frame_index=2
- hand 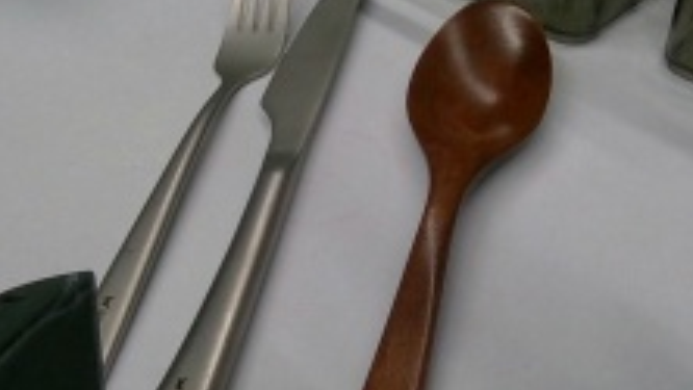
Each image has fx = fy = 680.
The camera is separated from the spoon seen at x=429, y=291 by 6.3 inches.
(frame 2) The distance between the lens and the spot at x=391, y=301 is 6.5 inches.
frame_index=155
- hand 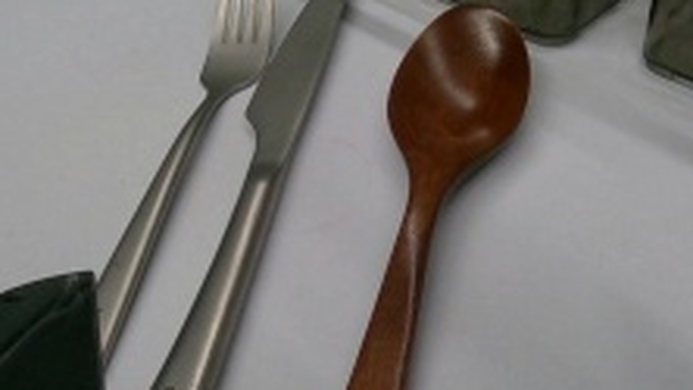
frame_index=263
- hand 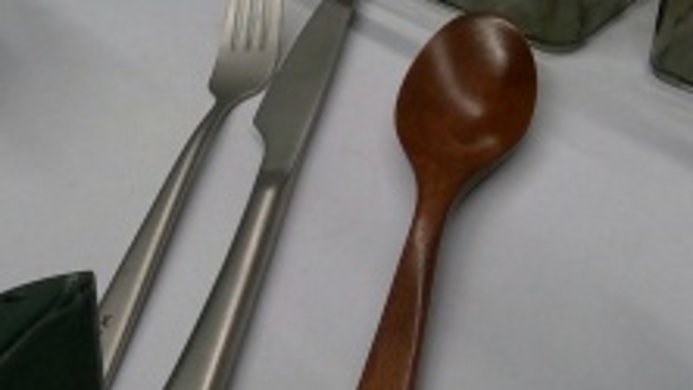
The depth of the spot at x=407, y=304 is 6.4 inches.
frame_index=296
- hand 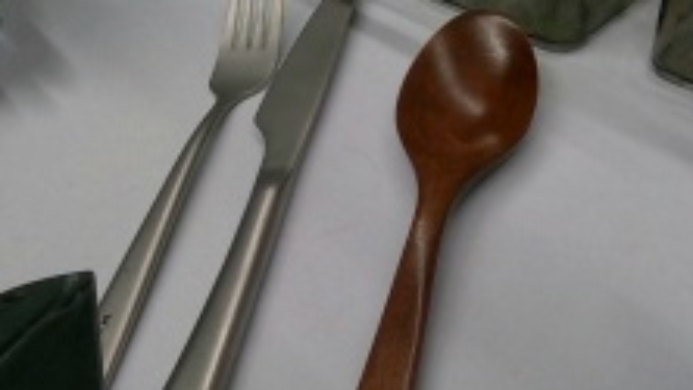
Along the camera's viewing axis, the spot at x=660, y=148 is 7.6 inches out.
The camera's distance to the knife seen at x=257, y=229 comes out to 7.5 inches.
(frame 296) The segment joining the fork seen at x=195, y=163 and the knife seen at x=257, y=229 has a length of 1.6 inches.
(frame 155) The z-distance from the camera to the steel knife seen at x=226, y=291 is 6.9 inches.
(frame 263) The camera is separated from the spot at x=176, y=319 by 7.0 inches.
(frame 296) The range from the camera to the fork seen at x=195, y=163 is 8.6 inches.
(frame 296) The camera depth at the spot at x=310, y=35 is 9.9 inches.
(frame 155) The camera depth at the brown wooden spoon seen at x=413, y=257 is 6.7 inches.
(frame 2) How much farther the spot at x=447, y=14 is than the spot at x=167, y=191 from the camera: 1.9 inches.
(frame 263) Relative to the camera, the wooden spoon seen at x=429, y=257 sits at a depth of 6.8 inches.
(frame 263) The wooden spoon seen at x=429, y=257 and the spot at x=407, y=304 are 0.6 inches apart.
